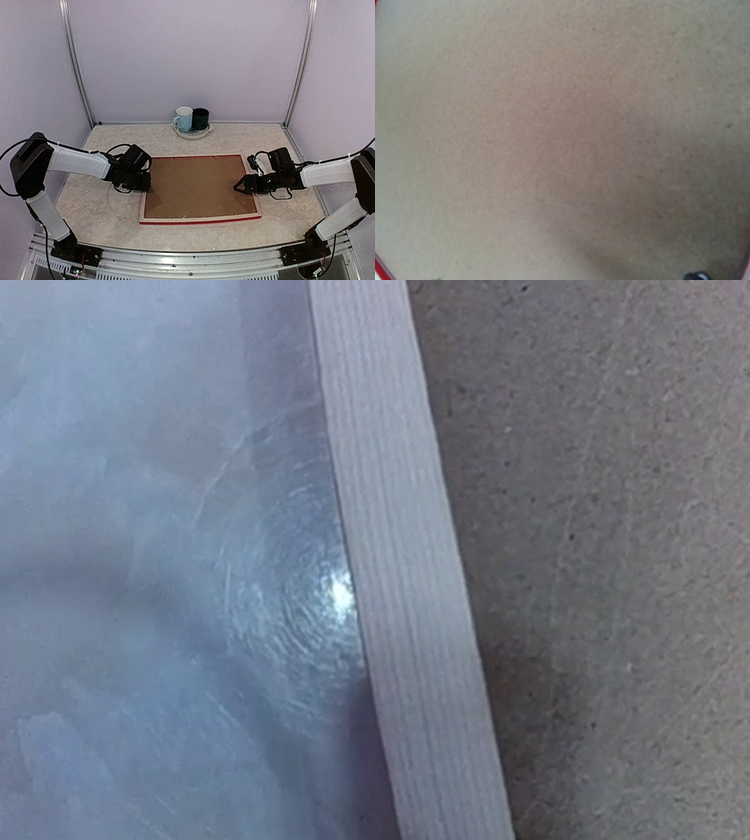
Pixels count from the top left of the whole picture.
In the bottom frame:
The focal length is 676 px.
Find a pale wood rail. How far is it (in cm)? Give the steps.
Pixel: (415, 652)
Endpoints: (364, 644), (472, 623)
Span in pixels = √((472 − 364)² + (644 − 623)²) = 110 px
True span ≈ 1.8 cm
Distance = focal length × true span ÷ span in pixels = 676 × 1.8 ÷ 110 = 11.1 cm
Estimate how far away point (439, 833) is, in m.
0.10
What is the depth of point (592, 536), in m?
0.11
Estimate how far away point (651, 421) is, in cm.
11.5
